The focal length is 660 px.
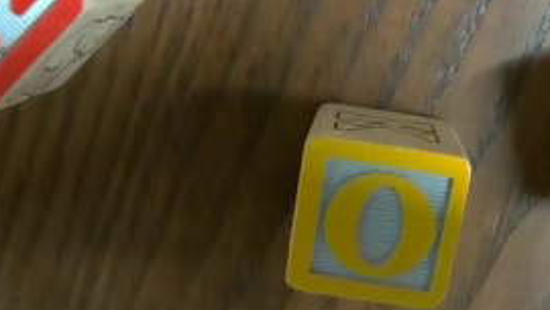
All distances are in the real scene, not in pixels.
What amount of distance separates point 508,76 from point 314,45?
42 mm

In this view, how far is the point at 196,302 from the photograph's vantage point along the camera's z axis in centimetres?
16.0

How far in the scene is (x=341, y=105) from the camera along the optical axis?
139mm

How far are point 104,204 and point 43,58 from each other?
0.149 feet

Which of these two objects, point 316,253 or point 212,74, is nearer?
point 316,253

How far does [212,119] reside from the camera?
148 millimetres

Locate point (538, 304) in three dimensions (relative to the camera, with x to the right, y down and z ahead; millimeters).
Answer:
(62, 35, 148)

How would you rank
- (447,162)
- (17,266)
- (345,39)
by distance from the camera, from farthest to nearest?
1. (17,266)
2. (345,39)
3. (447,162)

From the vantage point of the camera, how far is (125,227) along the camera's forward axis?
158 millimetres

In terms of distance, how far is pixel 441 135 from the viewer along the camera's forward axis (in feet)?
0.406

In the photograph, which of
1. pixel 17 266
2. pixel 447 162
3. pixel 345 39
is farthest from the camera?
pixel 17 266

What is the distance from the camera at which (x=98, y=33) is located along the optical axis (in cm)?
13.5

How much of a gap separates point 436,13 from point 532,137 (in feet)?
0.113

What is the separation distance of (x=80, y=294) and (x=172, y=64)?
0.195 ft

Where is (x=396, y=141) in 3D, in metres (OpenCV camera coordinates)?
(0.022, -0.002, 0.116)

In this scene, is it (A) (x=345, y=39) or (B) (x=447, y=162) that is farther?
(A) (x=345, y=39)

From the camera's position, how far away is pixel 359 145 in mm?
113

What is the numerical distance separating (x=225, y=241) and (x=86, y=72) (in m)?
0.047

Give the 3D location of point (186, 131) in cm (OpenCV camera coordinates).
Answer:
(-1.9, -0.5, 14.9)

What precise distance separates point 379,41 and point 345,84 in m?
0.012

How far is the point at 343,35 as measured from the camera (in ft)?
0.455

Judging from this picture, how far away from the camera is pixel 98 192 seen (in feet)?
0.512
